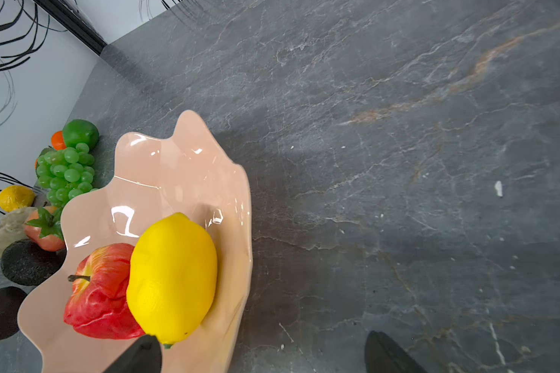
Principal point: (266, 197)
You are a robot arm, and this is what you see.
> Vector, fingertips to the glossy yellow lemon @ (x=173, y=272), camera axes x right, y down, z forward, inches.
(-2.3, -0.2, 3.0)
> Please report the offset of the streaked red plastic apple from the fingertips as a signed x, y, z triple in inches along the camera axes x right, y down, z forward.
(-4.7, 1.1, 3.5)
